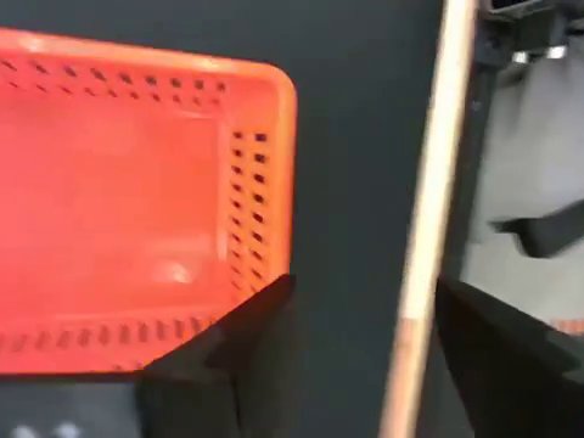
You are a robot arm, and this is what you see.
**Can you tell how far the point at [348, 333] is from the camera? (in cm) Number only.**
22.1

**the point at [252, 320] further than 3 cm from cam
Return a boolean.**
True

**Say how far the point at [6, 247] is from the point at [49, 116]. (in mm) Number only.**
55

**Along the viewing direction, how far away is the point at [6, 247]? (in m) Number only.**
0.166

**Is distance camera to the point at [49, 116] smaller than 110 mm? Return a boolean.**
False

